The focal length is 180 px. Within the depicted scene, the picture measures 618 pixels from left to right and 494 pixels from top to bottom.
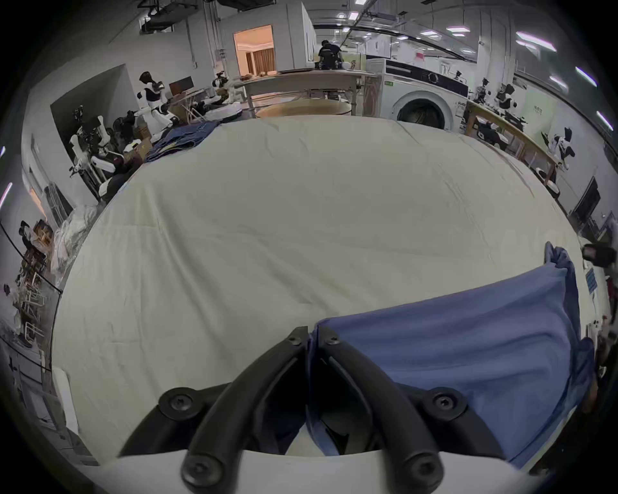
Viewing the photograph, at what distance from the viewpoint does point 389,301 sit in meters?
0.172

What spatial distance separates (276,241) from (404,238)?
0.531ft

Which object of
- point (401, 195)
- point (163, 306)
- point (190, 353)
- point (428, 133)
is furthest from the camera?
point (428, 133)

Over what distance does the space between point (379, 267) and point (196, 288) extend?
0.699ft

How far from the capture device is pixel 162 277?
0.641ft

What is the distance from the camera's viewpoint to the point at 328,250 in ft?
0.690

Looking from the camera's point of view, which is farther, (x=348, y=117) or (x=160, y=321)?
(x=348, y=117)

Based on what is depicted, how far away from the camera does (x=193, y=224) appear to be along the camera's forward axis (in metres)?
0.247

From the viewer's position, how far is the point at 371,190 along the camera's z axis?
272 mm

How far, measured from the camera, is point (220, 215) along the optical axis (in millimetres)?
255

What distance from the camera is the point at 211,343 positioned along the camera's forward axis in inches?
5.97

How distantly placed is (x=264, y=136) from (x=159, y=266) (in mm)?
422

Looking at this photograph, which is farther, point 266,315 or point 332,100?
point 332,100

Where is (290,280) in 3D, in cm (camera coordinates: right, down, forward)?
(-1.9, 3.5, 19.1)

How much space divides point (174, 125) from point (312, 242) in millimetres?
3486

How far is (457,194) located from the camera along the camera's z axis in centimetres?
27.0

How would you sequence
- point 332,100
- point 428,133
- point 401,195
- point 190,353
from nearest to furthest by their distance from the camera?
point 190,353
point 401,195
point 428,133
point 332,100

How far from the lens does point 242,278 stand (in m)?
0.194

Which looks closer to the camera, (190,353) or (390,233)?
(190,353)

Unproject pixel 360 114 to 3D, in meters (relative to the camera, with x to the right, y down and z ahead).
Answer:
(0.374, -0.983, 1.088)

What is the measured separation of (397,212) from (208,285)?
0.873 ft

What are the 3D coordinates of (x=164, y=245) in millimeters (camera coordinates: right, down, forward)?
(-223, -4, 226)

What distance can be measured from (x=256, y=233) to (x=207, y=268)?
0.254ft
